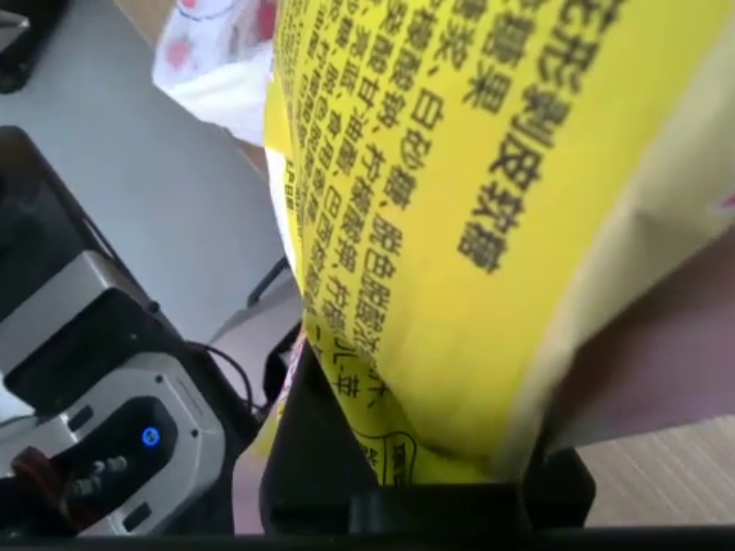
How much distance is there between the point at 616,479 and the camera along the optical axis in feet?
1.080

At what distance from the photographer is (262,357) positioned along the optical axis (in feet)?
4.074

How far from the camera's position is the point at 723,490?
312mm

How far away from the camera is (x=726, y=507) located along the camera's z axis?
1.022 ft

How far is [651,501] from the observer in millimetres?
324

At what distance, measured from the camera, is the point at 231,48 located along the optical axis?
0.409 meters

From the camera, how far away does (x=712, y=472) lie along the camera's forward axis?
0.315 meters

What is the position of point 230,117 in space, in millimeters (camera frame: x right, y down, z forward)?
(-108, -126, 390)

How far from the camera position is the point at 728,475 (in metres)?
0.312

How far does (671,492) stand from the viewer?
32.1 cm
